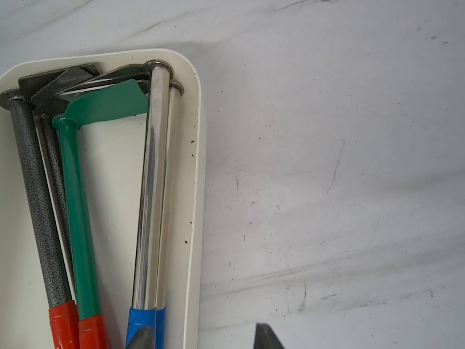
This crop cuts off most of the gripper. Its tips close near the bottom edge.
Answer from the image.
Q1. The green shaft located at (82, 248) - right of the hand or not?
(A) Yes
(B) No
A1. B

Q2. how much further does the gripper need to advance to be level with the blue handle located at (160, 311)
(A) 43.7 cm
(B) 23.4 cm
(C) 6.7 cm
(D) 12.6 cm
A2. D

Q3. Check: the blue handle located at (160, 311) lies to the left of the end effector?
(A) No
(B) Yes
A3. B

